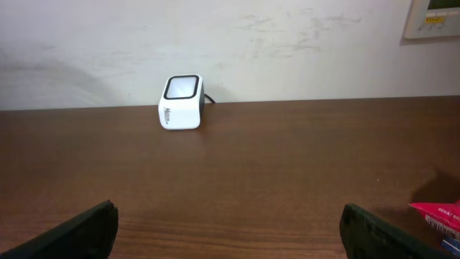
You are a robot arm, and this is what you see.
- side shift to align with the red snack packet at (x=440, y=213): right 8.1 in
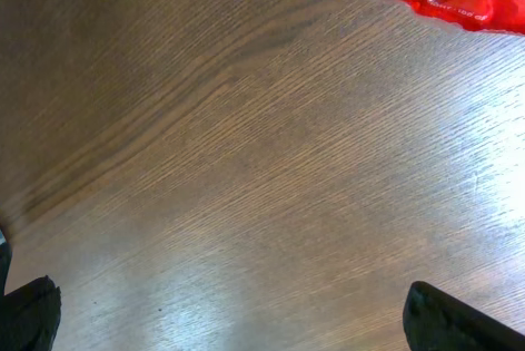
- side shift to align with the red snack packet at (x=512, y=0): right 4.2 in
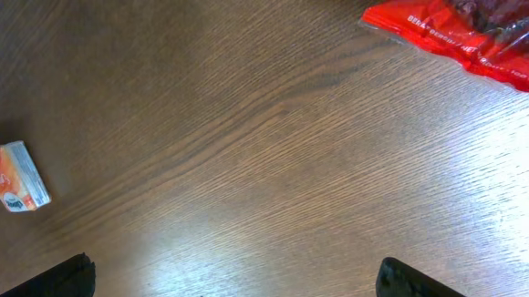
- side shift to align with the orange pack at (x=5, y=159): left 9.4 in
